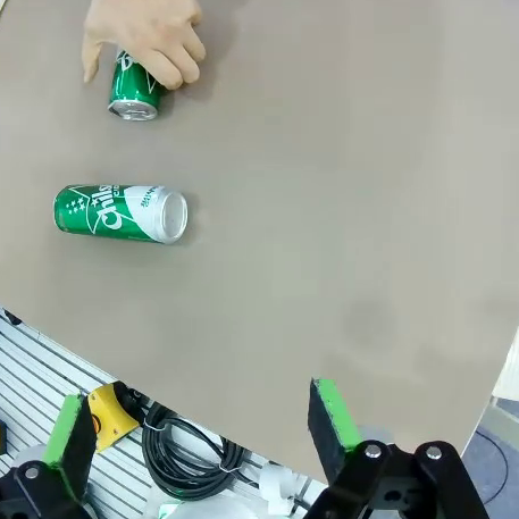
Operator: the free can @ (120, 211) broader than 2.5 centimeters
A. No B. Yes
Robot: B
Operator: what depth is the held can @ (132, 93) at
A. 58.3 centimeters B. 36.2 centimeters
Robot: B
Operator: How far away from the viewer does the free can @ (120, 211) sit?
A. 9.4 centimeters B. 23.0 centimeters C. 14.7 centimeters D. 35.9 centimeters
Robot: D
